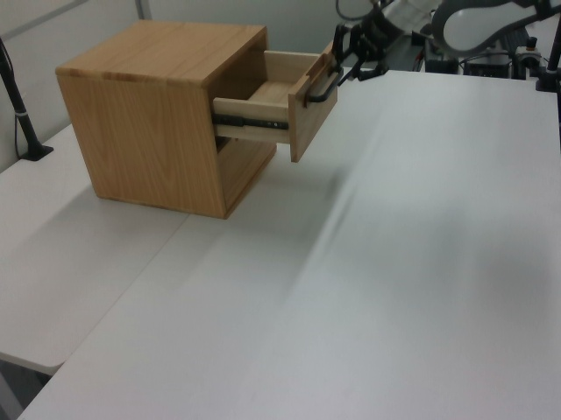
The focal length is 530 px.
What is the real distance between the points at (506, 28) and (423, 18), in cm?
16.9
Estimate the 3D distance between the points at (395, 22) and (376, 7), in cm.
5.9
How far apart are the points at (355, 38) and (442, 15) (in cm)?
21.6
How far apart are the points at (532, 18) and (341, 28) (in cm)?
35.0
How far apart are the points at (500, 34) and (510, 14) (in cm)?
3.3
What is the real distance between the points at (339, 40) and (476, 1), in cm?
29.4
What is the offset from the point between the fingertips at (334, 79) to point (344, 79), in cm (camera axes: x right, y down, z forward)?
1.7, 0.6, -2.3
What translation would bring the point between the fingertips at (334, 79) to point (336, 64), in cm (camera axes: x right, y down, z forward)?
0.1, -2.3, -2.7
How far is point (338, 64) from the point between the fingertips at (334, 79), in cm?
3.9
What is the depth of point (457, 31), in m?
0.836
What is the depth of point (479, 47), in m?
0.850
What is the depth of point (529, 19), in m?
0.810
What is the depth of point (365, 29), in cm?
98.8
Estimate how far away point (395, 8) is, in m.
0.933
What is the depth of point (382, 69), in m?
1.038
